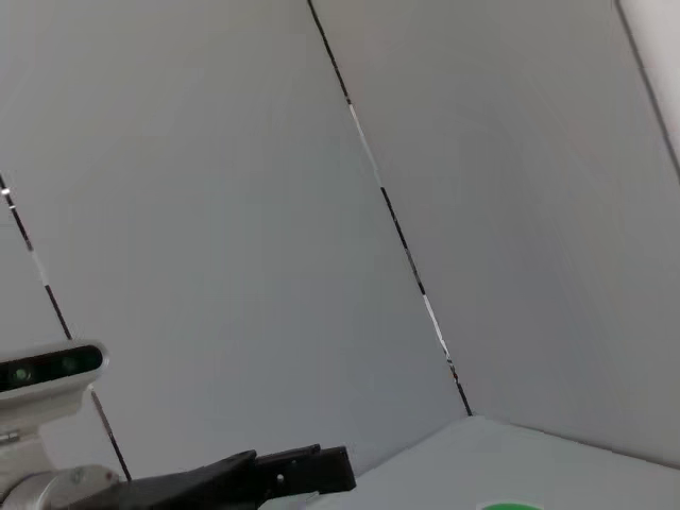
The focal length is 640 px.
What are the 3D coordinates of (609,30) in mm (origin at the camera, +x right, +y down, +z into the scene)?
(186, -161, 462)

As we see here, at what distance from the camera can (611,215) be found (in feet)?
1.717

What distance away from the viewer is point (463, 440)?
0.761 meters

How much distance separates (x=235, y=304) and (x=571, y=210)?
394 millimetres

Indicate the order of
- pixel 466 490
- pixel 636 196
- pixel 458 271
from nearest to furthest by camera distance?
1. pixel 636 196
2. pixel 466 490
3. pixel 458 271

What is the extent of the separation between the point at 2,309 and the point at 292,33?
0.455 metres

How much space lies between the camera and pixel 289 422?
777 mm

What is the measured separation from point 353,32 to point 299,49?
3.09 inches

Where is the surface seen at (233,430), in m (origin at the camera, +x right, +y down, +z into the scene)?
(-0.133, 0.203, 0.754)

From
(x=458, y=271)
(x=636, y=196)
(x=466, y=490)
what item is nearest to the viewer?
(x=636, y=196)

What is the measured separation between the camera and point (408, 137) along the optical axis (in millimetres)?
737

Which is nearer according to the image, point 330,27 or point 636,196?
point 636,196

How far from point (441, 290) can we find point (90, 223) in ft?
1.359

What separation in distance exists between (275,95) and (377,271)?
0.830 ft

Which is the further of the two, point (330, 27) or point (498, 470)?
point (330, 27)

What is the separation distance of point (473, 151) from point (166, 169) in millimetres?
345

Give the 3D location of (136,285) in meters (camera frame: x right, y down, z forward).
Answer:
(-0.235, 0.032, 0.721)

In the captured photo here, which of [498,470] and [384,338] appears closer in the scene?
[498,470]

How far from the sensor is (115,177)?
0.716 meters

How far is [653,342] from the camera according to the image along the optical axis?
0.532 m

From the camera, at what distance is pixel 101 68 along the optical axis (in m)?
0.714

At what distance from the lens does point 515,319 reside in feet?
2.248

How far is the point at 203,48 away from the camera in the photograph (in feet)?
2.477
